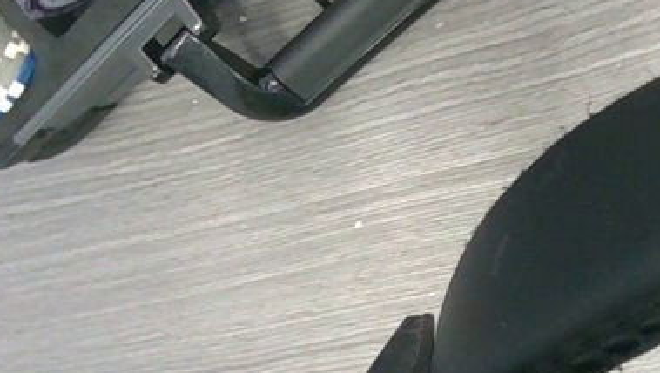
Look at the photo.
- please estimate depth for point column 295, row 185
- Approx. 0.353 m.
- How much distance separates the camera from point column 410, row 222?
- Approx. 0.336 m.
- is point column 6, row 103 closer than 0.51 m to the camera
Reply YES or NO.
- YES.
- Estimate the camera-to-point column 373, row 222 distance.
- Approx. 0.343 m.
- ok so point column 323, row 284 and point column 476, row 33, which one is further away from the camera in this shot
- Point column 323, row 284.
